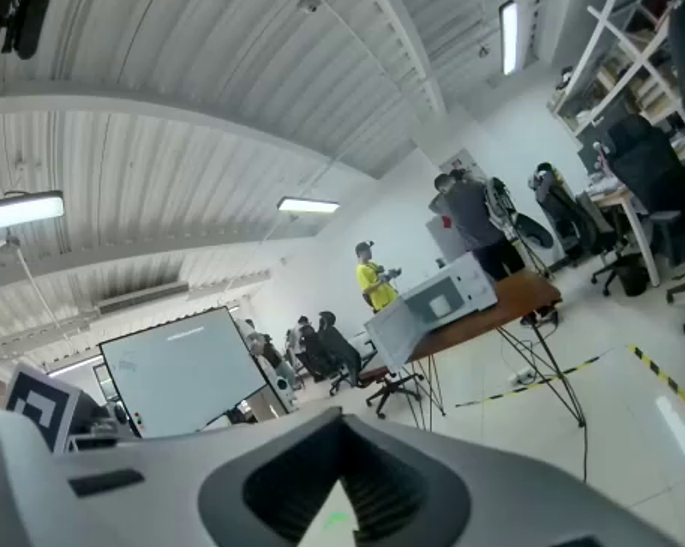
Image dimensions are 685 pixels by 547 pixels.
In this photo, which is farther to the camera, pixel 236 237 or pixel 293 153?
pixel 236 237

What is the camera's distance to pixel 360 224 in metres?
4.110

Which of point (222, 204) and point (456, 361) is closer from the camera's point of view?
point (456, 361)

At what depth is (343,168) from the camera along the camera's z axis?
2.999 m

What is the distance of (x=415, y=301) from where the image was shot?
114.7cm

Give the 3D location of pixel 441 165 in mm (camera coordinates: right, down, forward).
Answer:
(1472, -1635, 3100)

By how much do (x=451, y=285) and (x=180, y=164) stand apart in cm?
235.0

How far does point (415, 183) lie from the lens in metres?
3.499

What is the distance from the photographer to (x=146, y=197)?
172.8 cm

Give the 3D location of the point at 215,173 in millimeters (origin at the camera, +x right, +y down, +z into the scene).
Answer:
(-1293, -1045, 2058)

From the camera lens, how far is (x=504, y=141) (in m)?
2.597

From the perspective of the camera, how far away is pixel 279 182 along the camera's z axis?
2.796 m

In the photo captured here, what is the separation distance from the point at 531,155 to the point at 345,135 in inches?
101.11

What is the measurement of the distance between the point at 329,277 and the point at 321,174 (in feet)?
7.486

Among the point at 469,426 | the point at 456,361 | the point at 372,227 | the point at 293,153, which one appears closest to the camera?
the point at 469,426

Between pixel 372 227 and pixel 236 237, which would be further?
pixel 372 227

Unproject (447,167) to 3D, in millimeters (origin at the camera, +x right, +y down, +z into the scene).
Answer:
(1546, -1598, 3055)

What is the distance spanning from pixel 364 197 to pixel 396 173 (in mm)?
695

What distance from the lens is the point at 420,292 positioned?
1121mm

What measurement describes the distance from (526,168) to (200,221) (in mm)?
4372

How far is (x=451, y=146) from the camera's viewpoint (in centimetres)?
297.5

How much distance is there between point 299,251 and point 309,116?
10.319 ft

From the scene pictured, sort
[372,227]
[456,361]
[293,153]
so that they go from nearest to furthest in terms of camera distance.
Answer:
[456,361], [293,153], [372,227]
